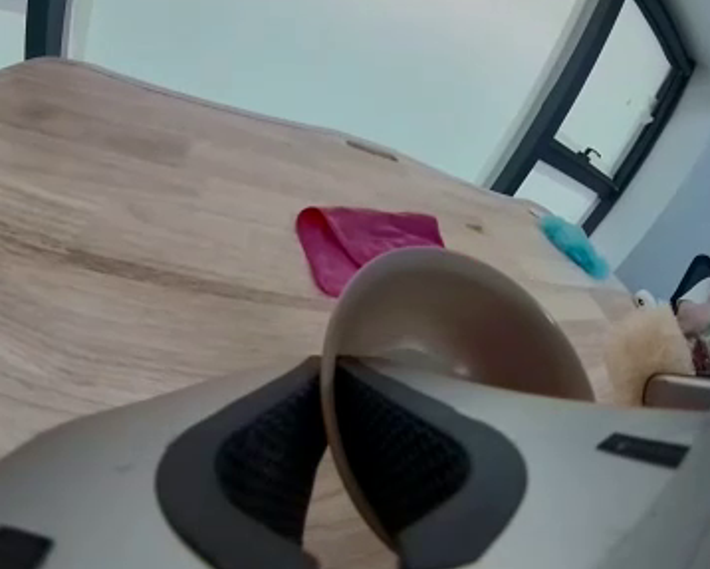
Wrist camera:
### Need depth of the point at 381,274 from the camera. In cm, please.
12.2 centimeters

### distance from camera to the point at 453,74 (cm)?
77.1 centimeters

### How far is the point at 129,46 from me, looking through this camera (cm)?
47.8 centimeters

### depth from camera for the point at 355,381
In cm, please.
9.9 centimeters

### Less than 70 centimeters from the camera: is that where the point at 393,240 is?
yes

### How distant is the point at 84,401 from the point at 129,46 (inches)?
34.2 inches

